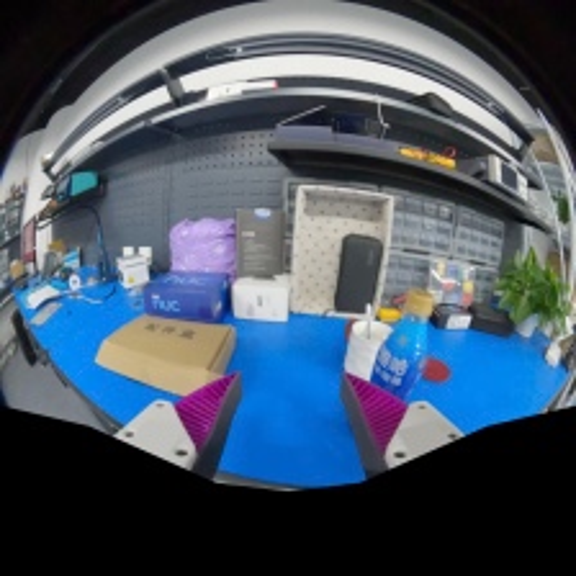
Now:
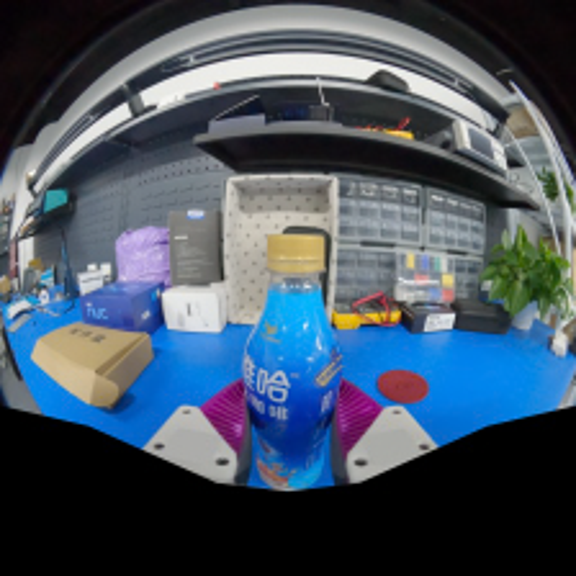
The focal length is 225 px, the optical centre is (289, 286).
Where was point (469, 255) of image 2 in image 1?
[487, 266]
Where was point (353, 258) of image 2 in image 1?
[395, 262]
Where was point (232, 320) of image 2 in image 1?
[294, 310]
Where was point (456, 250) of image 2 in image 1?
[477, 261]
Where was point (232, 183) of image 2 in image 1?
[302, 191]
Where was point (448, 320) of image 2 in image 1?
[466, 321]
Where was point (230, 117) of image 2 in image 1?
[295, 124]
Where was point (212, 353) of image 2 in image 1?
[287, 341]
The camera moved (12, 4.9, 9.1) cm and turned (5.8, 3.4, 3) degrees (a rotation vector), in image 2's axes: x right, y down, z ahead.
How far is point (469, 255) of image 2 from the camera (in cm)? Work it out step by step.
In image 1: (487, 266)
Lens distortion: too large to triangulate
Depth by eye ≈ 54.8 cm
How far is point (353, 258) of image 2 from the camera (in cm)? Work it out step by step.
In image 1: (395, 262)
Lens distortion: too large to triangulate
Depth by eye ≈ 58.1 cm
